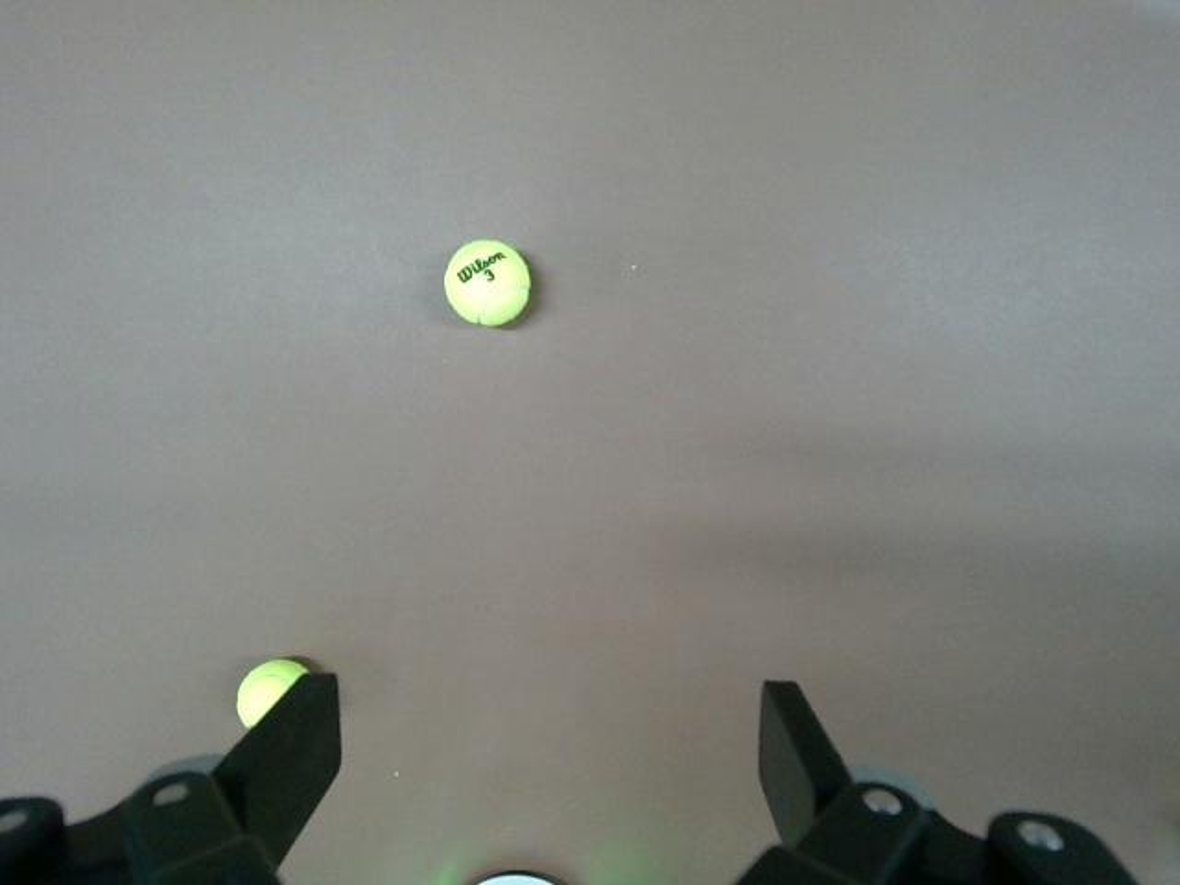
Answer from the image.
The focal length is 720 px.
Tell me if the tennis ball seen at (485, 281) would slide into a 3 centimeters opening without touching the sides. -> no
